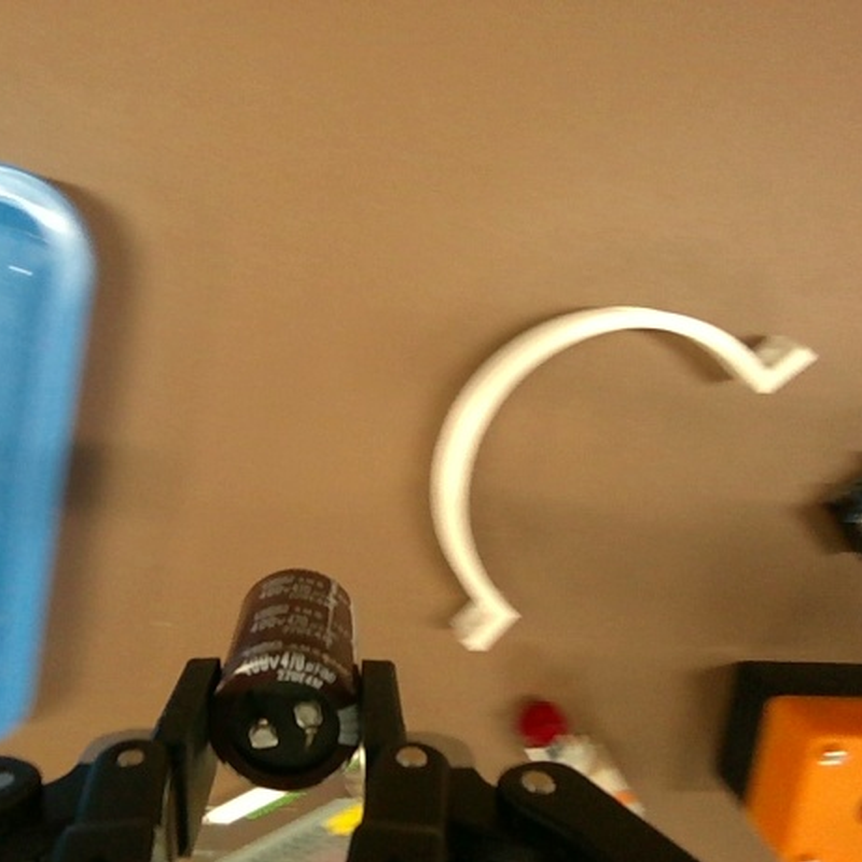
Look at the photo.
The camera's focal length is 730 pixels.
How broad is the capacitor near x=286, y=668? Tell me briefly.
Approximately 0.027 m.

